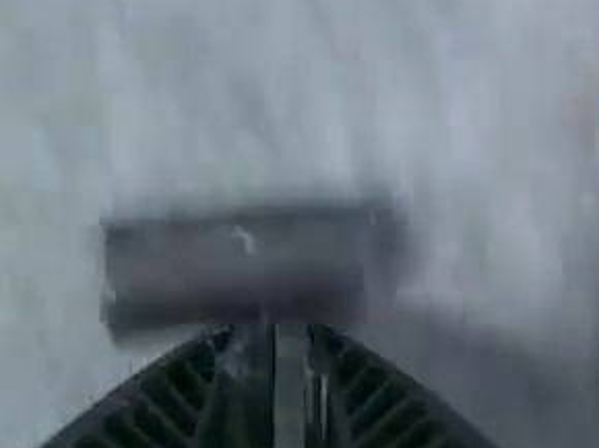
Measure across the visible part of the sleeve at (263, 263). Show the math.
True size ~ 4.5 cm
Endpoints: (105, 276), (403, 252)
Size in the image = sqrt((403 - 105)**2 + (276 - 252)**2) = 299 px
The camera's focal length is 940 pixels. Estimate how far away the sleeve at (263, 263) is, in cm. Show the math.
Distance from the camera = focal length * true size / size in the image = 940 * 4.5 / 299 = 14.1 cm
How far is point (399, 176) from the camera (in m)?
0.14
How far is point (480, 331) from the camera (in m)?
0.14
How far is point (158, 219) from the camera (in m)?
0.14
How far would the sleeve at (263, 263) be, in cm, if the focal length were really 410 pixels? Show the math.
Distance from the camera = focal length * true size / size in the image = 410 * 4.5 / 299 = 6.2 cm
